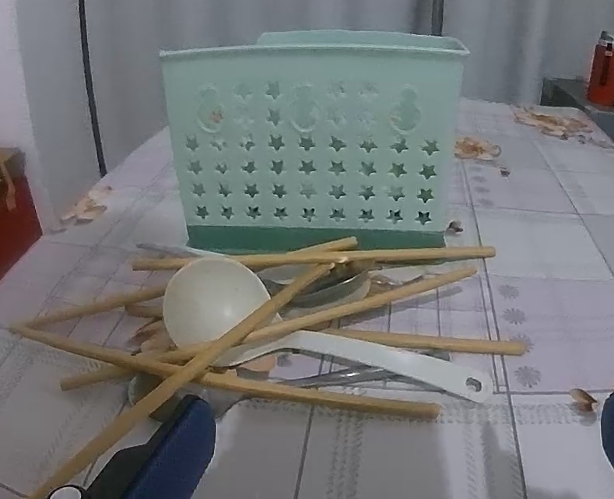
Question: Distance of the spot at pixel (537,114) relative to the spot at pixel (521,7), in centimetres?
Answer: Close to 54.1 centimetres.

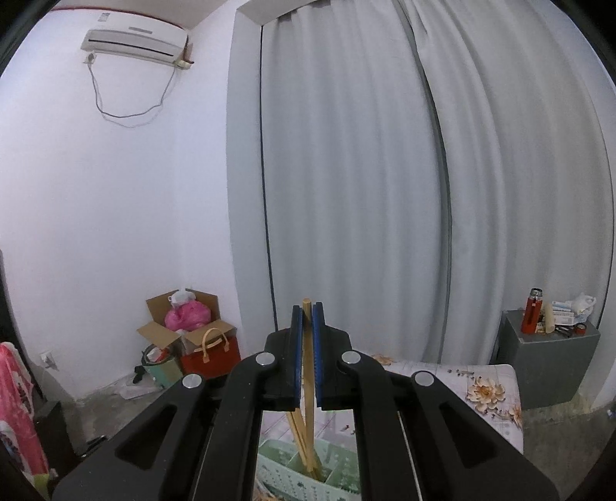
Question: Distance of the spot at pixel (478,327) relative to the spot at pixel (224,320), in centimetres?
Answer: Close to 133.7 centimetres.

